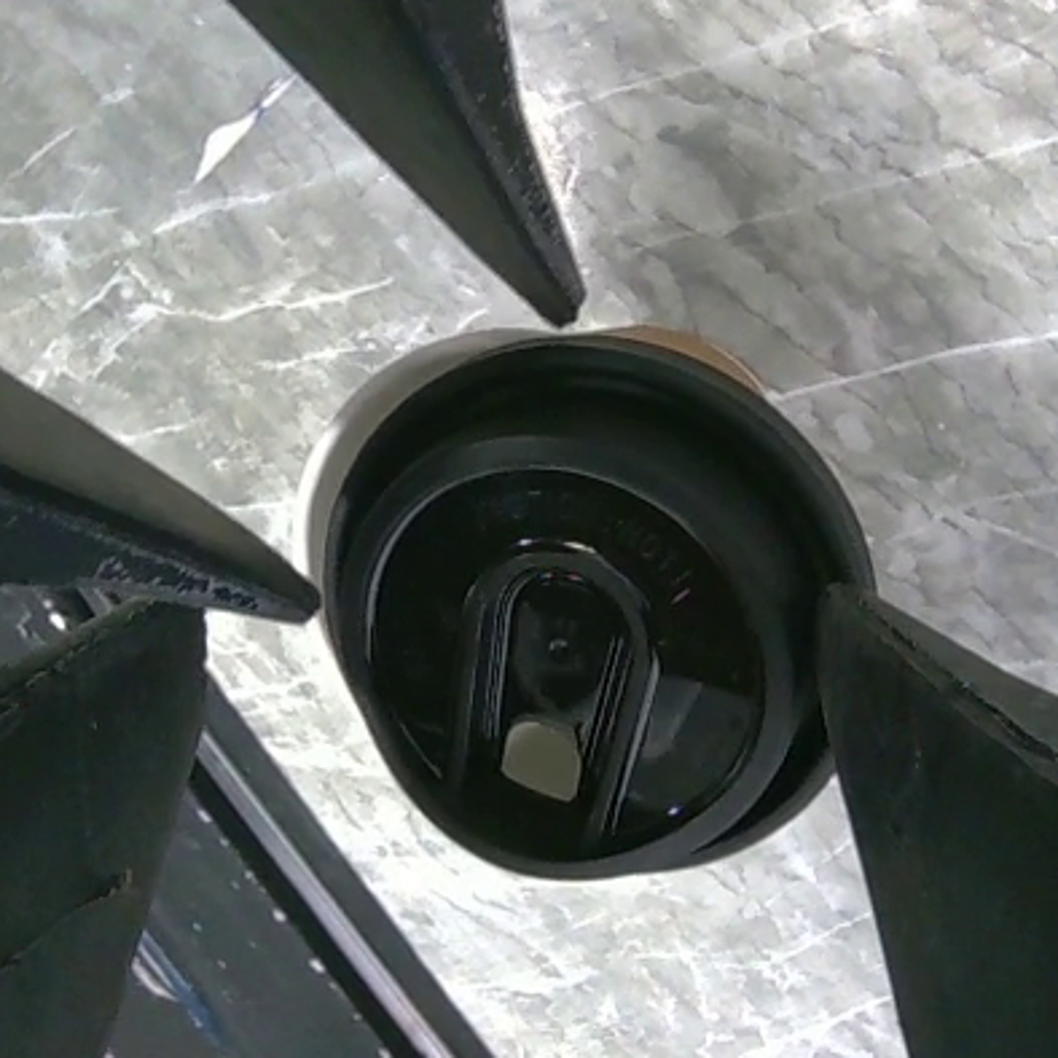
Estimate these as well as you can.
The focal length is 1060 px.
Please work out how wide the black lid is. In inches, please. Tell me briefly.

Close to 3 in.

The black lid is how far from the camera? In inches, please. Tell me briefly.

About 6 in.

